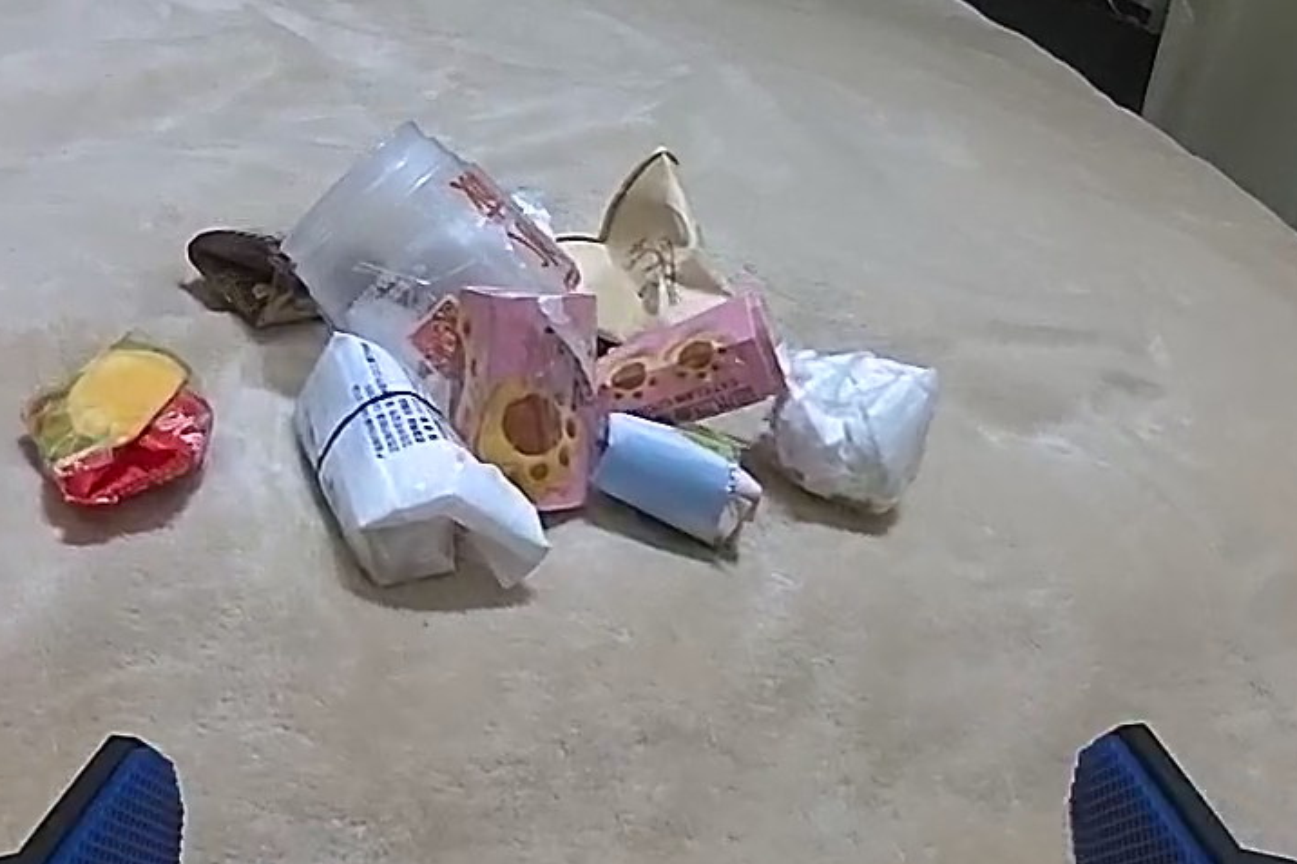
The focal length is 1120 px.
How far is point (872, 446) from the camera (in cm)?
33.7
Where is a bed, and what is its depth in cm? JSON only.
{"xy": [82, 48], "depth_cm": 53.6}
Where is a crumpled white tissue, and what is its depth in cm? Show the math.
Pixel: (852, 421)
Edge pixels: (772, 402), (923, 450)
Size in the image = sqrt((923 - 772)^2 + (450 - 402)^2) = 158 px
Physical size ≈ 5.0 cm
Depth = focal length * physical size / size in the image = 1120 * 5.0 / 158 = 35.4 cm
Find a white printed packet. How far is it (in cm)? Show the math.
Pixel: (410, 466)
Edge pixels: (340, 538), (453, 434)
Size in the image = sqrt((453 - 340)^2 + (538 - 434)^2) = 154 px
Physical size ≈ 3.8 cm
Depth = focal length * physical size / size in the image = 1120 * 3.8 / 154 = 27.6 cm
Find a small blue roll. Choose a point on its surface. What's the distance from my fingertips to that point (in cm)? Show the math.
Where the fingertips would meet: pixel (631, 736), depth ≈ 13.1 cm
Small blue roll: pixel (665, 480), depth ≈ 31.5 cm
Ahead = object depth - fingertip depth = 31.5 - 13.1 = 18.4 cm
Right of the fingertips ≈ 0.9 cm
Down from the fingertips ≈ -2.4 cm
Distance = sqrt(ahead^2 + right^2 + down^2) = sqrt(18.4^2 + 0.9^2 + (-2.4)^2) = 18.6 cm
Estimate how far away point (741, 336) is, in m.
0.339
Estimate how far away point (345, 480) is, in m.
0.276
